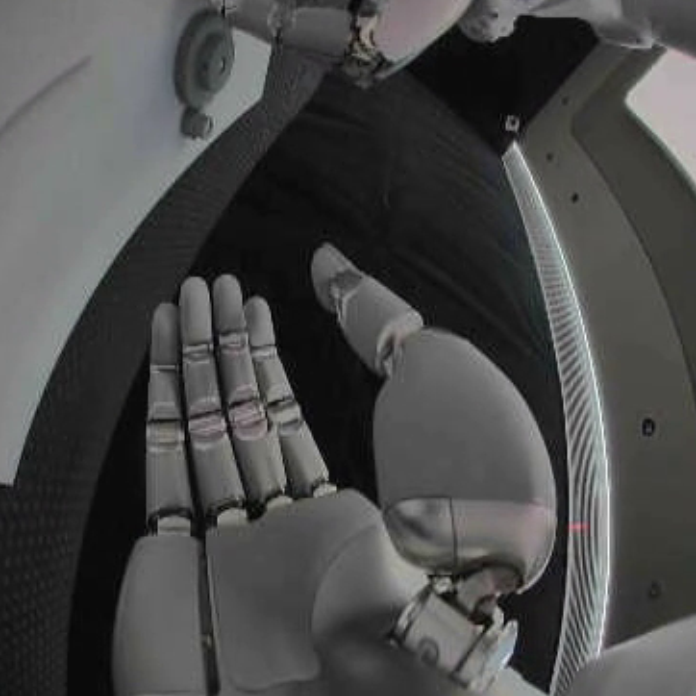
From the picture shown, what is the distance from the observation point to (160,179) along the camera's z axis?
156 mm

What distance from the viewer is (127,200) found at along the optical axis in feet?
0.425

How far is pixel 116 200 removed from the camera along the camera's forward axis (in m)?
0.118

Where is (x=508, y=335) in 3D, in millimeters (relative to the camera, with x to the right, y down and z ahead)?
(834, -50, 1200)

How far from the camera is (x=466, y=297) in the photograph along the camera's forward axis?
113.1cm

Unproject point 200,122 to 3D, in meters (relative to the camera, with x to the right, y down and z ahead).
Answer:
(-0.112, -0.140, 0.150)

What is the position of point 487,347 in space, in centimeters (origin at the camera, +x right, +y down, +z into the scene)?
(63.4, -0.2, 108.3)

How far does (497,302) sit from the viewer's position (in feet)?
4.063

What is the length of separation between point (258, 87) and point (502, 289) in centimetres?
145.9

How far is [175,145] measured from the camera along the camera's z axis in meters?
0.152

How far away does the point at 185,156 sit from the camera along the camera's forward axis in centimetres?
17.4

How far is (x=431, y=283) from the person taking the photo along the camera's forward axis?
3.447 feet

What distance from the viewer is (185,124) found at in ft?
0.479
